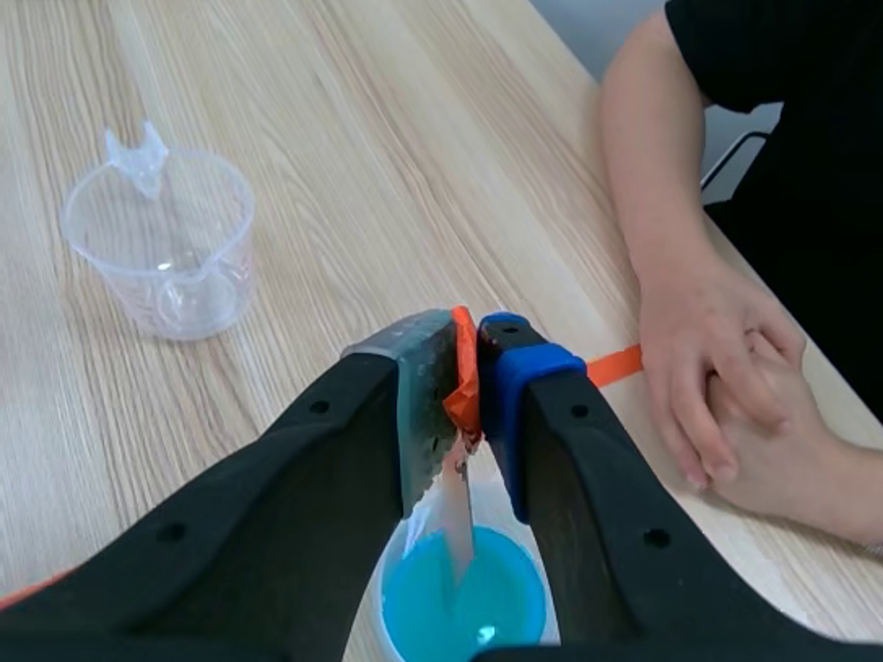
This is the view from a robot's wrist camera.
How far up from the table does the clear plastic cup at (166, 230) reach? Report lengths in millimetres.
86mm
